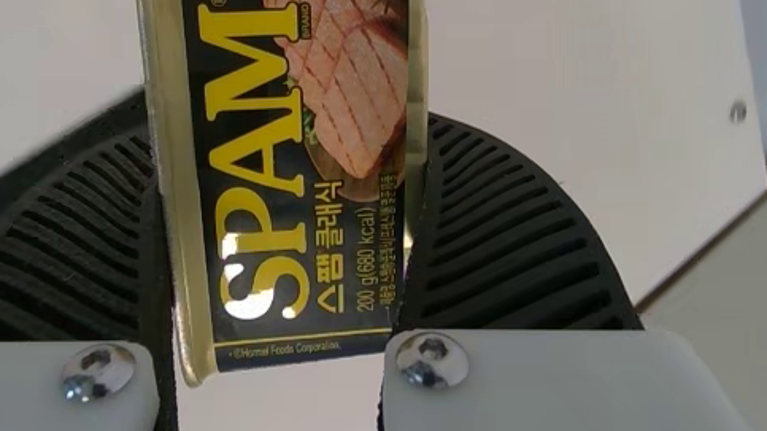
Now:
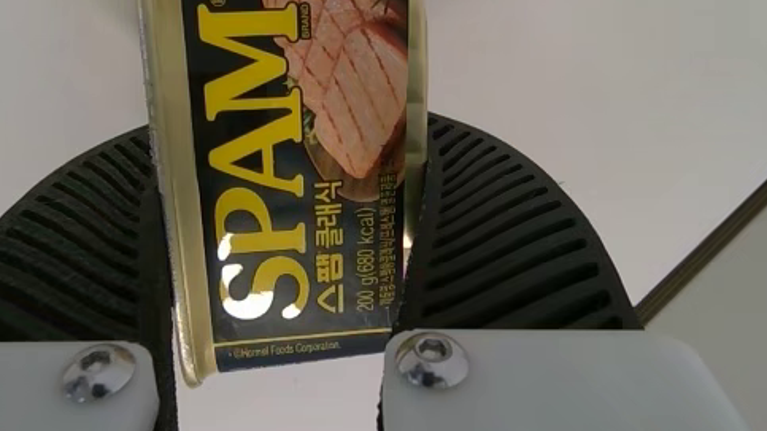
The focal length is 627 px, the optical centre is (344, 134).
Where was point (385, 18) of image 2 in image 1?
moved
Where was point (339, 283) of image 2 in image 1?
moved
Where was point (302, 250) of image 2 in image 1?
moved
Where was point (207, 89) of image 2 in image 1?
moved
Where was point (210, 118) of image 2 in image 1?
moved
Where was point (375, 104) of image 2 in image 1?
moved
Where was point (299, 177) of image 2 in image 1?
moved
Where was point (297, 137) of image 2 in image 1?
moved
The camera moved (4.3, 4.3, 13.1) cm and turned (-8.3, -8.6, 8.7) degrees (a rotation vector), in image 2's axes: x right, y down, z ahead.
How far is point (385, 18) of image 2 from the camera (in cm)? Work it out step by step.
Same point in image 1: it moved, so can't triangulate
Estimated depth ≈ 10.2 cm
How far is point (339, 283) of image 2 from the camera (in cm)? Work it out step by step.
Same point in image 1: it moved, so can't triangulate
Estimated depth ≈ 11.2 cm
